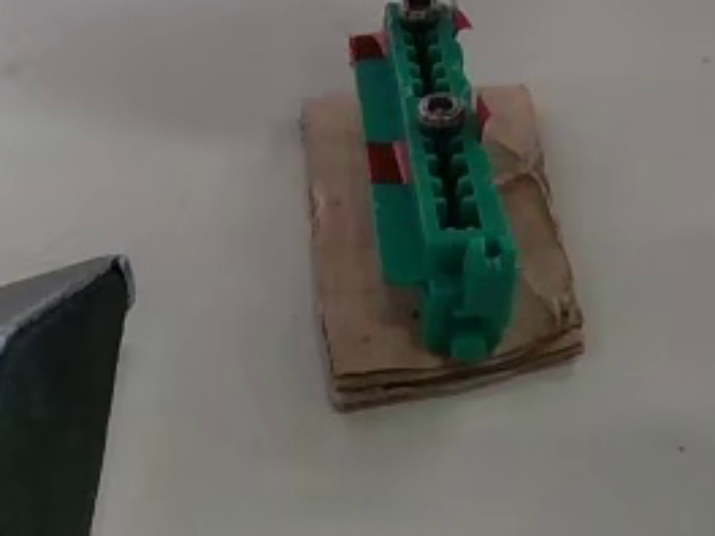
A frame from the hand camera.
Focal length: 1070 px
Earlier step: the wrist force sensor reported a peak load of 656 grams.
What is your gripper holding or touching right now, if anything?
Nothing that can be seen
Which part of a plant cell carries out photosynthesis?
The chloroplast
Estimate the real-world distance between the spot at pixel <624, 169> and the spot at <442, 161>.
3.1 centimetres.
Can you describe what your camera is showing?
A long green slotted part with metal ring-shaped pieces on top and red strips at its sides sits on a stack of brown cardboard on a pale surface, with a dark angular object at the lower left.
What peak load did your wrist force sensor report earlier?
The wrist force sensor reported a peak load of 656 grams.
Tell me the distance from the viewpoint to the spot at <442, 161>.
11.5 centimetres.
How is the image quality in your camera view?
Rather dim and slightly blurry
